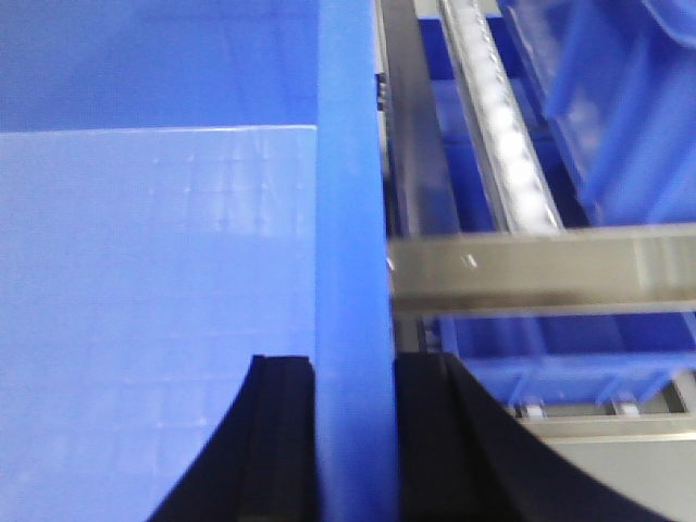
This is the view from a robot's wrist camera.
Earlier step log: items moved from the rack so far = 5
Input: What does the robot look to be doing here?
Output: It looks to be gripping or handling a blue item by its edge at a metal rack.
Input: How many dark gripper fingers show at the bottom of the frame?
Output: Two dark fingers show, one on each side of the blue strip.
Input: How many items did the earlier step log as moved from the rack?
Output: 5 items
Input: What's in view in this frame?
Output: A large pale blue panel or sheet with a darker blue strip, dark gripper fingers at the bottom, metal rails, a strip of rollers and some blue plastic.
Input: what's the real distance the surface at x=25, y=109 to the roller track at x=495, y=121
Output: ~357 millimeters
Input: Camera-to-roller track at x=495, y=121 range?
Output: Somewhere near 476 millimeters.
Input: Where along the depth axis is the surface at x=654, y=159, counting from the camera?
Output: Maybe 336 millimeters.
